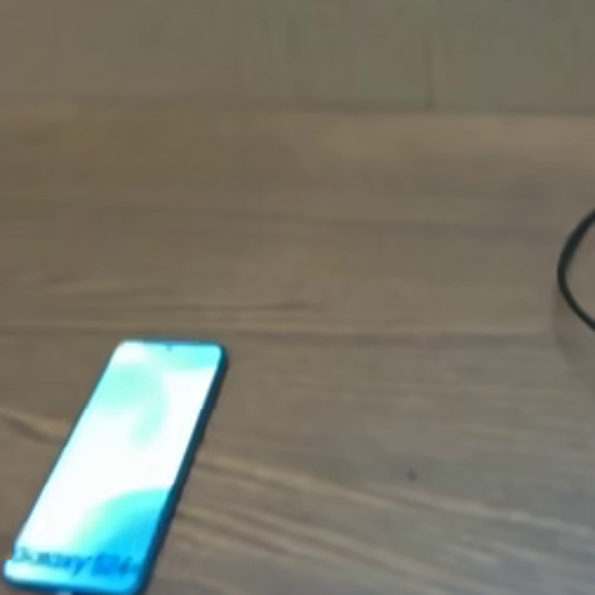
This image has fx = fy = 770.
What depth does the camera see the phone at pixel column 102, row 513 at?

Estimated at 15.3 in.

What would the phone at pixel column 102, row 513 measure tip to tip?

My estimate is 6.1 in.

